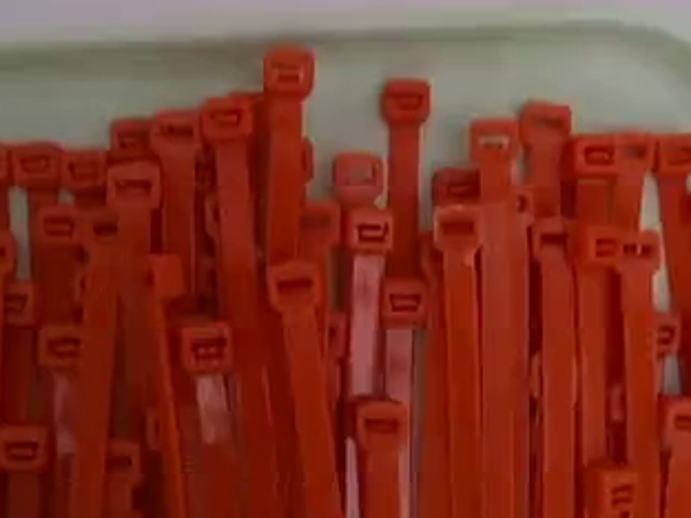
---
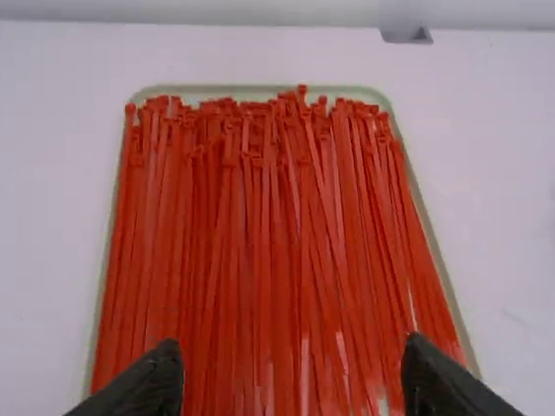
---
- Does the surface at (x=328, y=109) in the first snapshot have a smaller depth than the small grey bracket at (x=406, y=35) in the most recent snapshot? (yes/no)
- yes
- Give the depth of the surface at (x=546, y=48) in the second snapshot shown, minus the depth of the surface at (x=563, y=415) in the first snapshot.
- 33.7 centimeters
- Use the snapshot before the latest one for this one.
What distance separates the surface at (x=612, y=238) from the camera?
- 16.2 centimeters
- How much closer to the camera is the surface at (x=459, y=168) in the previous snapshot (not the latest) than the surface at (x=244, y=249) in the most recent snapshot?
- 12.6 centimeters
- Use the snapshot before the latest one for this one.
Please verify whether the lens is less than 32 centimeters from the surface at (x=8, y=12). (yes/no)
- yes
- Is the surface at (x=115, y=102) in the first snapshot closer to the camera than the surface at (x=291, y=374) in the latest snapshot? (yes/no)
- yes
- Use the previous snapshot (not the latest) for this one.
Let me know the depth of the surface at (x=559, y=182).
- 17.1 centimeters
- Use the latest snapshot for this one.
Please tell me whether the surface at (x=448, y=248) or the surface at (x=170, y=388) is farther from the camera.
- the surface at (x=448, y=248)
